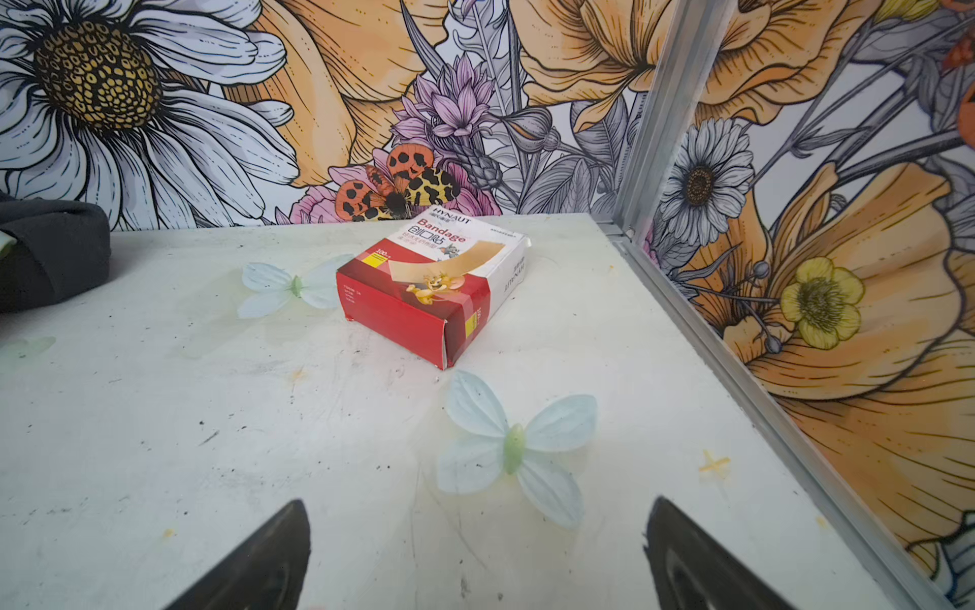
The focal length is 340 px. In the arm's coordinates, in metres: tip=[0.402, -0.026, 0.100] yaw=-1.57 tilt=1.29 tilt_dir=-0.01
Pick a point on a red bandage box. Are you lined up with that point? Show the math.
Red bandage box: pixel (424, 286)
Where the gripper would land if lowered vertically: (469, 598)
Gap right in the image ≈ -0.035 m
Gap up in the image ≈ 0.167 m
Image right, in the arm's axes = (cos(yaw), sin(yaw)) = (cos(-1.57), sin(-1.57)) = (0.001, -1.000)
Image up, in the arm's axes = (-sin(yaw), cos(yaw)) = (1.000, 0.001)
Move = gap right * image right + gap up * image up = -0.035 * (0.001, -1.000) + 0.167 * (1.000, 0.001) = (0.167, 0.035) m
Target = tip + move = (0.402, -0.026) + (0.167, 0.035) = (0.569, 0.009) m
Distance to move = sqrt(0.167^2 + 0.035^2) = 0.171 m
Lined up (within 0.02 m)? 0.171 >= 0.02, so no
